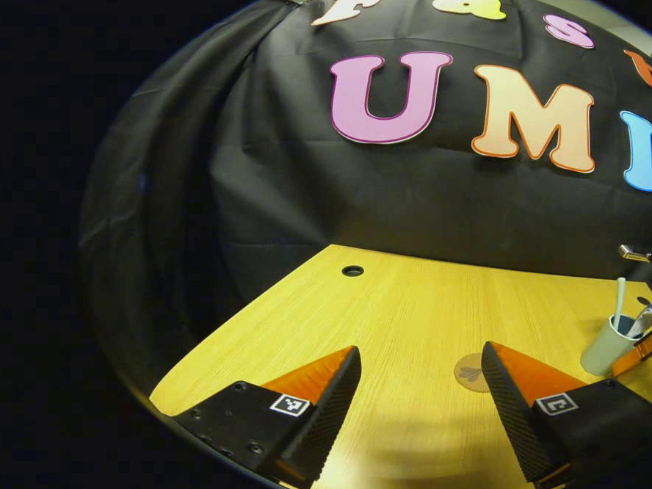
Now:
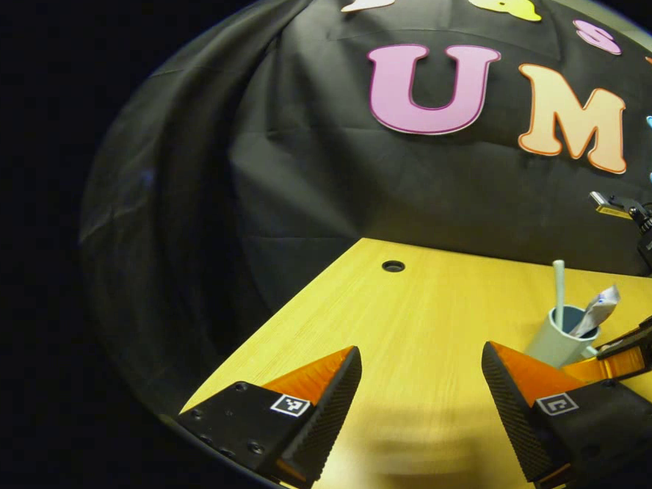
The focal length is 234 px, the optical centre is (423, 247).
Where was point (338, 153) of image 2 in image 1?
[304, 165]
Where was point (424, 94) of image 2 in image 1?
[378, 104]
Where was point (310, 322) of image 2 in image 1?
[267, 319]
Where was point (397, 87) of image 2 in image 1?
[355, 98]
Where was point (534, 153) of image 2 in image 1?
[489, 156]
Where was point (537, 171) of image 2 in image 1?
[494, 174]
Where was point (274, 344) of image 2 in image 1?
[236, 336]
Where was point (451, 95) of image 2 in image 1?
[404, 103]
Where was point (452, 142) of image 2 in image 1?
[408, 150]
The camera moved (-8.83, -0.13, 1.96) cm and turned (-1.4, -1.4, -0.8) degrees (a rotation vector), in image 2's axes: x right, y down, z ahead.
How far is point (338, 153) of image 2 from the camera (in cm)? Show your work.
In image 1: (304, 165)
Lens distortion: too large to triangulate
Depth by eye ≈ 50.4 cm
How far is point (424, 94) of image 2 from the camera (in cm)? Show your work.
In image 1: (378, 104)
Lens distortion: too large to triangulate
Depth by eye ≈ 43.1 cm
